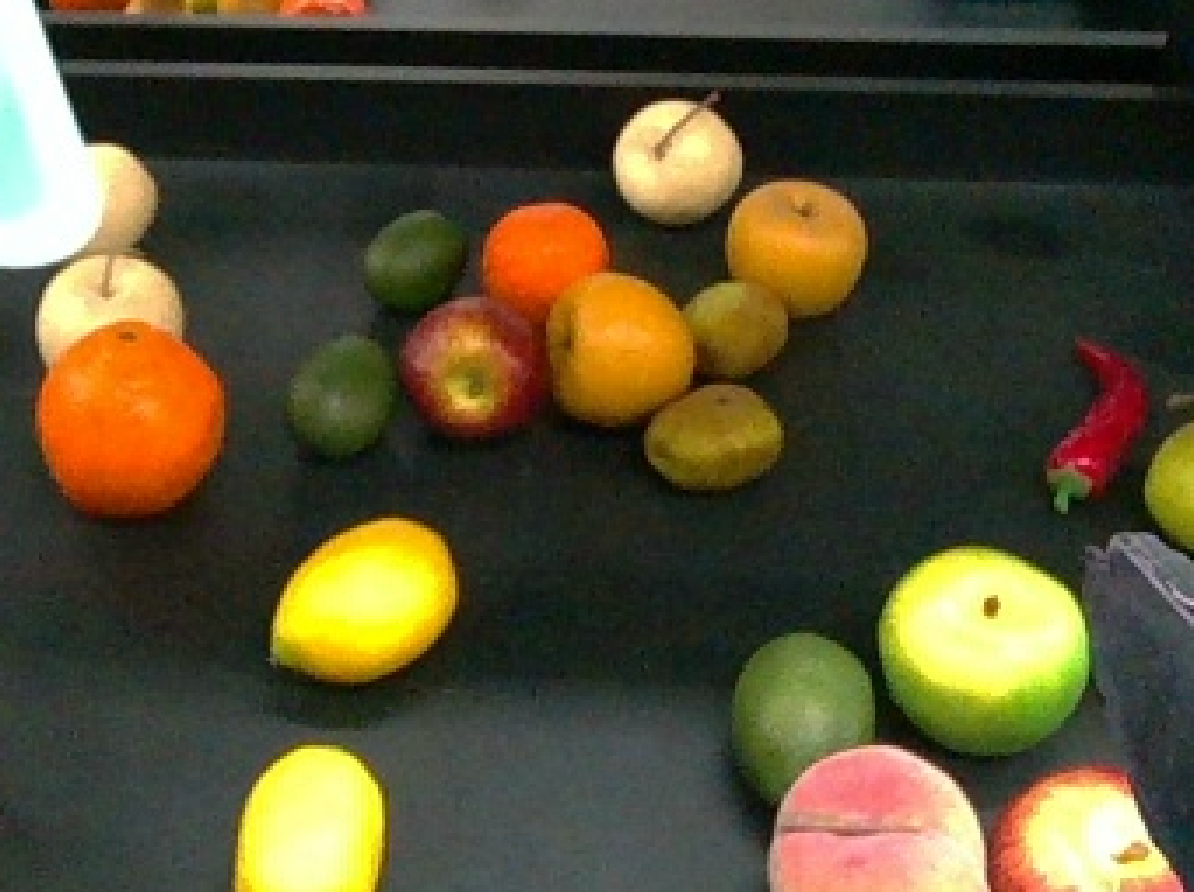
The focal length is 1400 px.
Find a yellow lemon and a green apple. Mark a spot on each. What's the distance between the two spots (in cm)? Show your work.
Yellow lemon: pixel (372, 599), depth ≈ 60.6 cm
Green apple: pixel (985, 645), depth ≈ 56.9 cm
Offset across the image ≈ 25.2 cm
Depth offset = 60.6 - 56.9 = 3.7 cm
Total distance = sqrt(offset across the image^2 + depth offset^2) = sqrt(25.2^2 + 3.7^2) = 25.5 cm
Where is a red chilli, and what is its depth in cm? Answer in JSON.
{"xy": [1097, 421], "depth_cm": 75.5}
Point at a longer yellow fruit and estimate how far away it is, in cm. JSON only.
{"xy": [313, 848], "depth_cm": 50.5}
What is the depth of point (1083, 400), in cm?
79.9
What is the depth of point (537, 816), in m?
0.57
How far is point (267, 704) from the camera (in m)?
0.62
